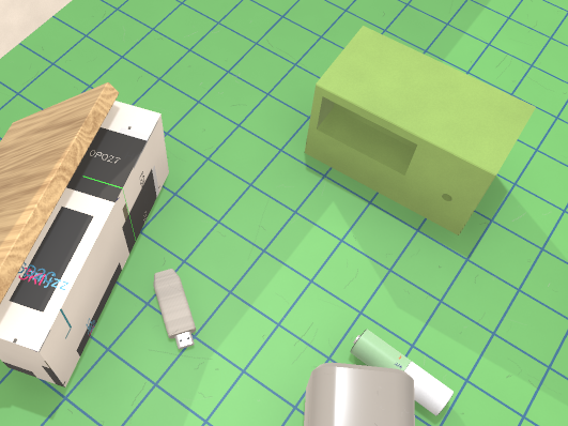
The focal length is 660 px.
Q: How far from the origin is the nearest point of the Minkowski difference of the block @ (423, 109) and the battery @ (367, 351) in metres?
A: About 0.080 m
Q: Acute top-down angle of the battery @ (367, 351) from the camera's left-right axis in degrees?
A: About 37°
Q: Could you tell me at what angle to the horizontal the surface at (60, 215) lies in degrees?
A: About 0°
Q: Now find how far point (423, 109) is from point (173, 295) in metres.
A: About 0.156 m
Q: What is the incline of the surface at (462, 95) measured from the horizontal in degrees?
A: About 0°
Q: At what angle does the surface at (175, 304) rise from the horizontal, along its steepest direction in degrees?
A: About 0°
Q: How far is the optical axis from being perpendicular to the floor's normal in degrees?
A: About 58°
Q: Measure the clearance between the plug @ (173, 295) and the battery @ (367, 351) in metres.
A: About 0.077 m
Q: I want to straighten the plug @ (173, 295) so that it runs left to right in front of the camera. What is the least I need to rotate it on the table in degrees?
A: About 70°
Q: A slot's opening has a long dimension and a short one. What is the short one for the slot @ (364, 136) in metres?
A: About 0.027 m
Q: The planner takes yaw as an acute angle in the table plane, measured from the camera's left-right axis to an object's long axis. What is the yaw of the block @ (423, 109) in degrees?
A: About 32°
